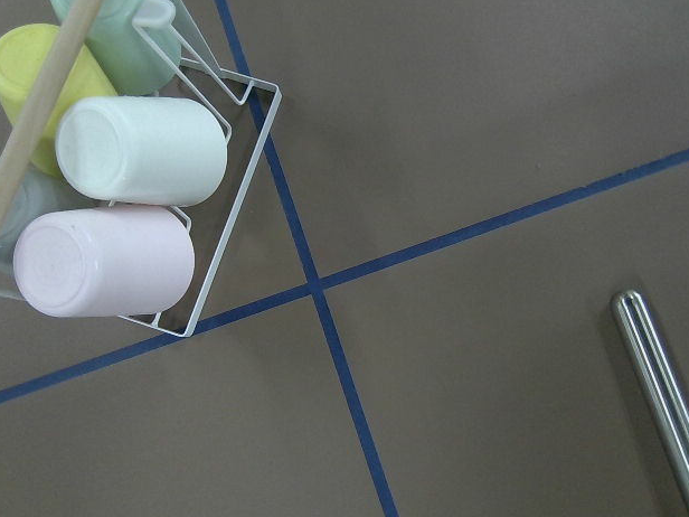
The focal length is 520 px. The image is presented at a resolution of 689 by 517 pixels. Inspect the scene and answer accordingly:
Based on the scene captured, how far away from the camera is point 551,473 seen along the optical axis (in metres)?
0.39

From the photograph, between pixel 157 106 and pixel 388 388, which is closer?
pixel 157 106

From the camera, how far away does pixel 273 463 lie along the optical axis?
40.8cm

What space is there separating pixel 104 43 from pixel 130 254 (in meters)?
0.14

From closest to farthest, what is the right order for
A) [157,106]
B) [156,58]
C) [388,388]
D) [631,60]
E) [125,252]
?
[125,252], [157,106], [156,58], [388,388], [631,60]

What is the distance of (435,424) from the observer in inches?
15.83

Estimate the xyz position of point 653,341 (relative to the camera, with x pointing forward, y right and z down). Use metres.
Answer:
(0.384, 0.230, 0.062)

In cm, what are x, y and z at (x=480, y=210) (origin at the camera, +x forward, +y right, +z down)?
(42.8, 11.2, -3.9)

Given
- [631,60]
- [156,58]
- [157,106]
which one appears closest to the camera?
[157,106]

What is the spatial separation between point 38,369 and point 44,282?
0.652 feet

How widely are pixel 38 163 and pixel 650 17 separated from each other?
1.608ft

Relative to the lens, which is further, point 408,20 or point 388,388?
point 408,20

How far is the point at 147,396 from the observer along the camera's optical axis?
0.43 meters

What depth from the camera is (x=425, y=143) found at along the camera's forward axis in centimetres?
44.2

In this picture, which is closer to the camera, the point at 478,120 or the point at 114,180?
the point at 114,180

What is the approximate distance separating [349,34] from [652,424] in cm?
40.5

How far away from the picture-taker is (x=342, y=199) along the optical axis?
44.0cm

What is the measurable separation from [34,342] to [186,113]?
0.837ft

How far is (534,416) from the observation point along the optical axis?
0.40 metres

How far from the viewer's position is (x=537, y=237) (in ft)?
1.38

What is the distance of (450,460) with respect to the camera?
0.40 m

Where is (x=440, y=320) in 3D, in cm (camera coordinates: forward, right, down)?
(41.5, 7.6, 5.0)

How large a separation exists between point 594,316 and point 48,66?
40.7 centimetres
